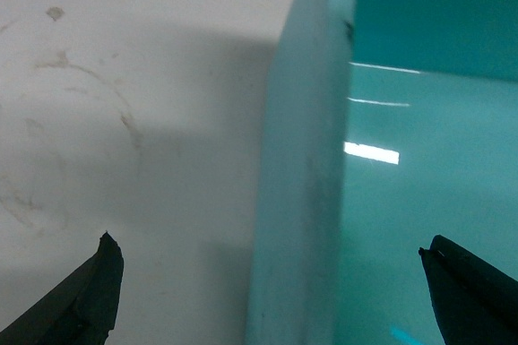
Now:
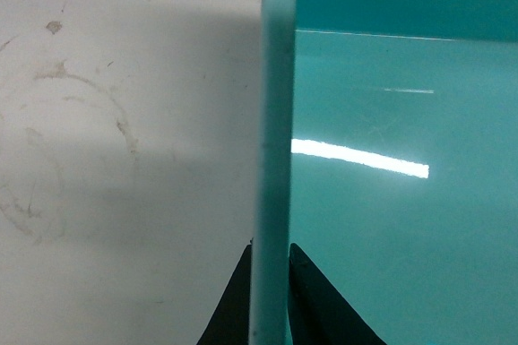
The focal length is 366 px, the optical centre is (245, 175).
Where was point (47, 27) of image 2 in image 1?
[47, 13]
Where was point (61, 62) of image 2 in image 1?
[63, 51]
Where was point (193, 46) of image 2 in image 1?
[199, 41]
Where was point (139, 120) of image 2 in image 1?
[144, 115]
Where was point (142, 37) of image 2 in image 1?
[147, 29]
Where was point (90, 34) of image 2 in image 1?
[94, 23]
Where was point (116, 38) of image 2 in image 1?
[121, 28]
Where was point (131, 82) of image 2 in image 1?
[136, 76]
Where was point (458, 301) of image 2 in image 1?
hidden
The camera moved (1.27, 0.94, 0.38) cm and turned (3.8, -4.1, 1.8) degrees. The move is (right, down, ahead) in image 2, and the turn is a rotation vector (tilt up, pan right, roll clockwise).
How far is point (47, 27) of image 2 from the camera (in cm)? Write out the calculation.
In image 1: (47, 13)
Lens distortion: small
Corrected for the turn = (47, 13) rotated by (-3.8, 4.1, -1.8) degrees = (80, 52)
Parallax in x = 80 - 47 = 33 px
Pixels from centre = 80 - 245 = -165 px
Depth = (focal length * move right - pixels from centre * move ahead) / parallax = (366 * 1.27 - (-165) * 0.38) / 33 = (464.82 - (-62.7)) / 33 = 527.52 / 33 = 16.0 cm
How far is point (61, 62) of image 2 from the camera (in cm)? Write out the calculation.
In image 1: (63, 51)
Lens distortion: small
Corrected for the turn = (63, 51) rotated by (-3.8, 4.1, -1.8) degrees = (94, 86)
Parallax in x = 94 - 61 = 33 px
Pixels from centre = 94 - 245 = -151 px
Depth = (focal length * move right - pixels from centre * move ahead) / parallax = (366 * 1.27 - (-151) * 0.38) / 33 = (464.82 - (-57.38)) / 33 = 522.2 / 33 = 15.8 cm
